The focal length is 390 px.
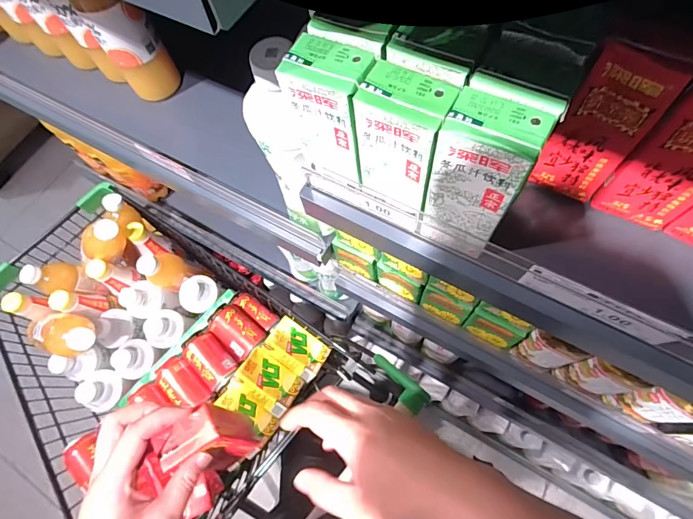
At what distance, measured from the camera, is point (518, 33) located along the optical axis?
0.25 m

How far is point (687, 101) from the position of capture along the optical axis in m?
0.23

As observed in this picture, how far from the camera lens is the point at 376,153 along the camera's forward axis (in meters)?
0.27

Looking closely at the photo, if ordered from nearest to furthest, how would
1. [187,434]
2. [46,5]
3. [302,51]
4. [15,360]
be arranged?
[302,51]
[187,434]
[46,5]
[15,360]

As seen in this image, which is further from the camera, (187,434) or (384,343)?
(384,343)

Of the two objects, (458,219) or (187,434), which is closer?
(458,219)

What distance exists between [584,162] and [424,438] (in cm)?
25.0

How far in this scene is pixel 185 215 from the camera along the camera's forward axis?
1.01 metres

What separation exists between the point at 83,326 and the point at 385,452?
68.1 centimetres

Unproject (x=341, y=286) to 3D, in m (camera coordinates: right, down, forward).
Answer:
(-0.009, 0.044, 0.623)

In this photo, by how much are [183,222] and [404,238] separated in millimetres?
824

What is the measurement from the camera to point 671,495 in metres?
0.74

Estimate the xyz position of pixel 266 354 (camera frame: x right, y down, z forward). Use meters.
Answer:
(-0.140, 0.167, 0.685)

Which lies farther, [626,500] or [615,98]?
[626,500]

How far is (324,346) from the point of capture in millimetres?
707

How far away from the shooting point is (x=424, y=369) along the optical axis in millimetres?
899

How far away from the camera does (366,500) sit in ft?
0.93

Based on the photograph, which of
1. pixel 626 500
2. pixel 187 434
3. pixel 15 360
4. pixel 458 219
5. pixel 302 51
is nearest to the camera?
pixel 302 51

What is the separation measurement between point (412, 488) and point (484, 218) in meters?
0.20

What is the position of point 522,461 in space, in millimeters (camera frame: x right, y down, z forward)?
(546, 629, 1210)

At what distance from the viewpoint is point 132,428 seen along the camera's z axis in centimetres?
31.2

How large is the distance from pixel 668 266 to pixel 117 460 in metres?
0.46

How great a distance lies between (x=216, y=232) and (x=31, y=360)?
1.485ft
